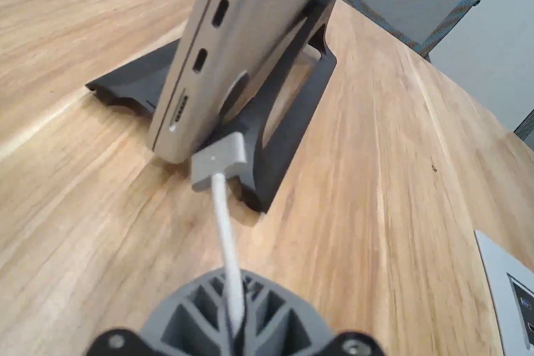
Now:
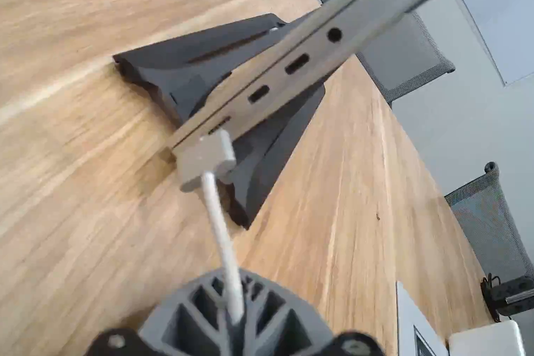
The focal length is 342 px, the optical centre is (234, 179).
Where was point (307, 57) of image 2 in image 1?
[226, 1]
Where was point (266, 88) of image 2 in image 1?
[204, 50]
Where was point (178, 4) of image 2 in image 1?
[151, 23]
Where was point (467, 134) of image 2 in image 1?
[519, 63]
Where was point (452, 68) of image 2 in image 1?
[477, 0]
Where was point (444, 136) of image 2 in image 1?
[496, 73]
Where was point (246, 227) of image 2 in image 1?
[265, 212]
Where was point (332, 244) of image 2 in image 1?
[381, 207]
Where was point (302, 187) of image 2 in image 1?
[330, 158]
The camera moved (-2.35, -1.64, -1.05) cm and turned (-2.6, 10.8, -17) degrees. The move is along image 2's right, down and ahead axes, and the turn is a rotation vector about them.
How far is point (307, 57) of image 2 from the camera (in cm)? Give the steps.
Match in image 1: (226, 1)
Lens distortion: small
Corrected for the turn = (226, 1) rotated by (2.6, -10.8, 17) degrees = (218, -24)
Disparity in x = 218 - 307 = -89 px
Pixels from centre = 218 - 234 = -16 px
Depth = (focal length * move right - pixels from centre * move ahead) / disparity = (342 * (-2.35) - (-16) * (-1.05)) / (-89) = (-803.7 - 16.8) / (-89) = -820.5 / (-89) = 9.2 cm
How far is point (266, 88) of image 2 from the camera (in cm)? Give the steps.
Match in image 1: (204, 50)
Lens distortion: small
Corrected for the turn = (204, 50) rotated by (2.6, -10.8, 17) degrees = (181, 16)
Disparity in x = 181 - 266 = -85 px
Pixels from centre = 181 - 234 = -53 px
Depth = (focal length * move right - pixels from centre * move ahead) / disparity = (342 * (-2.35) - (-53) * (-1.05)) / (-85) = (-803.7 - 55.65) / (-85) = -859.35 / (-85) = 10.1 cm
